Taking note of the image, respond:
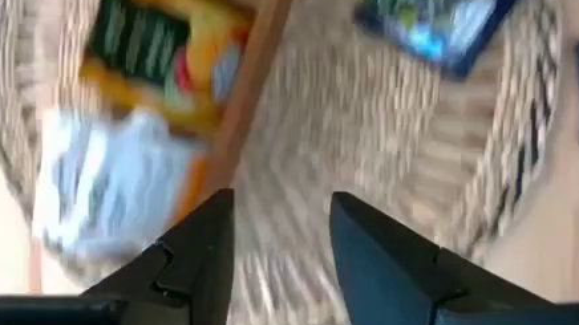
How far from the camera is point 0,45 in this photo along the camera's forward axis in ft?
0.939

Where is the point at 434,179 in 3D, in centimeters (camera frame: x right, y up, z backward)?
(8.8, -1.0, -27.1)

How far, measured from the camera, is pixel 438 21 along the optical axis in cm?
25.1

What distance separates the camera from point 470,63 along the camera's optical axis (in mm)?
252

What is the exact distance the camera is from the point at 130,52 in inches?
8.62

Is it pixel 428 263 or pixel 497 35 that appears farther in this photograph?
pixel 497 35

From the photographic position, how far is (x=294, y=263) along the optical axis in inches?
11.28

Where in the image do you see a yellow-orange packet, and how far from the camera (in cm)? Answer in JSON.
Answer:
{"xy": [161, 43], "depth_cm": 22.4}

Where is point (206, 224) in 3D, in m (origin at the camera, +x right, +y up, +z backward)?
(-0.016, -0.012, -0.082)

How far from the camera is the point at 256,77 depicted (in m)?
0.246

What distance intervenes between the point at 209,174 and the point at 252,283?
0.290 ft

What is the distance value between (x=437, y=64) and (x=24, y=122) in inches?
11.09

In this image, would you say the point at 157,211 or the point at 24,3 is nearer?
the point at 157,211

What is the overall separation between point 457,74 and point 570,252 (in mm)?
127

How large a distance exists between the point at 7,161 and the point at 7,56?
0.252 feet

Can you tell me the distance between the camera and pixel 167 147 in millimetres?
226

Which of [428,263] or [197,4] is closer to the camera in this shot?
[428,263]

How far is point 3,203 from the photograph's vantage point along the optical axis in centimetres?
30.6

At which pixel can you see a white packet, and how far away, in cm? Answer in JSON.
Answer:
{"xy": [110, 195], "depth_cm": 21.2}
